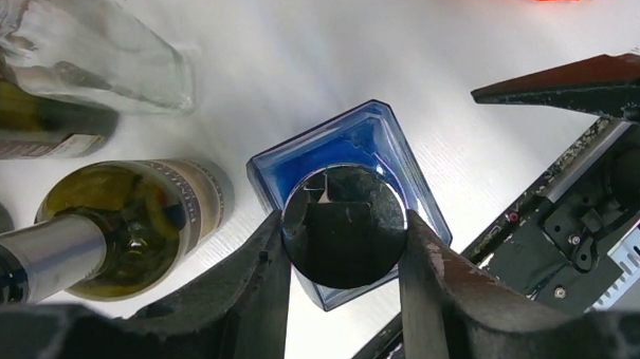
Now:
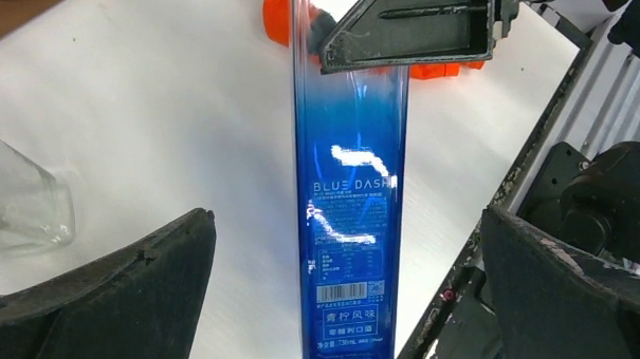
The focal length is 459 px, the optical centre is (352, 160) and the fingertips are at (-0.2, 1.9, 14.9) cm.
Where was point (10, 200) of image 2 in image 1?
[150, 77]
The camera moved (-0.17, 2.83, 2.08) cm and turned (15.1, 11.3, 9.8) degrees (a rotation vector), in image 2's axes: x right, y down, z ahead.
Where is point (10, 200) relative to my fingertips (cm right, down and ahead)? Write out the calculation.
Match in image 1: (150, 77)
Lens distortion: small
With the camera's turn undone = (150, 77) rotated by (-15.1, -11.3, -9.8) degrees = (29, 244)
Disparity in y = 244 - 200 = 44 px
Pixels from centre = 244 - 160 = 84 px
Depth = (focal length × move down - pixels from centre × move ahead) / disparity = (459 × 2.83 - 84 × 2.08) / 44 = (1298.97 - 174.72) / 44 = 1124.25 / 44 = 25.6 cm
Right of the camera ≈ -19.4 cm
Down from the camera ≈ 2.2 cm
From the fingertips = (right, down, depth) - fingertips = (-19.4, 2.2, 25.6) - (-0.2, 1.9, 14.9) = (-19.2, 0.3, 10.7) cm
Between the fingers? no
